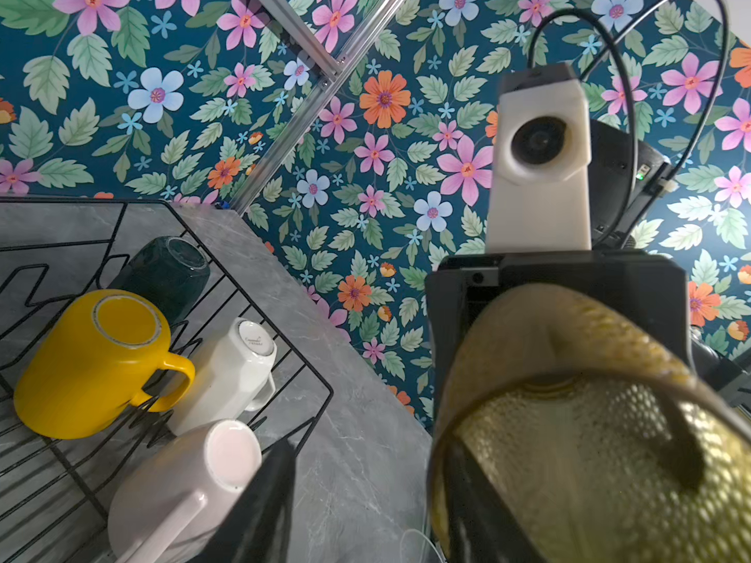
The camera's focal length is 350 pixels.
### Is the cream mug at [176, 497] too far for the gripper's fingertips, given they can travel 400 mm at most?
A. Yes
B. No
B

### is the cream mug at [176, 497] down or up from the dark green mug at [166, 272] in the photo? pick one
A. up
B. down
B

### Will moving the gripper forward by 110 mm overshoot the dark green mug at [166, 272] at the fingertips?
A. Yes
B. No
B

